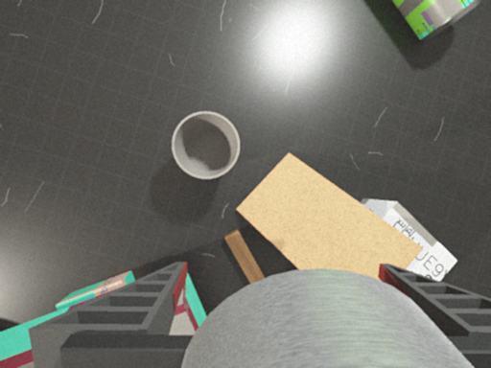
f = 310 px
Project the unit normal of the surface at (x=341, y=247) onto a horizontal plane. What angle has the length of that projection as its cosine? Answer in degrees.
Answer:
55
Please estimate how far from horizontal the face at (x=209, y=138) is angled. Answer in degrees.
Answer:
0
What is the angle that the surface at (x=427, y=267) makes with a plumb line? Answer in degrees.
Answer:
90
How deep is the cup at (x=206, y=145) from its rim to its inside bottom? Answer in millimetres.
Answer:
39
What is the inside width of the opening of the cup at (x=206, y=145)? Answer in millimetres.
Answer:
47
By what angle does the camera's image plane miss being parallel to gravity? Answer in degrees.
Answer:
85
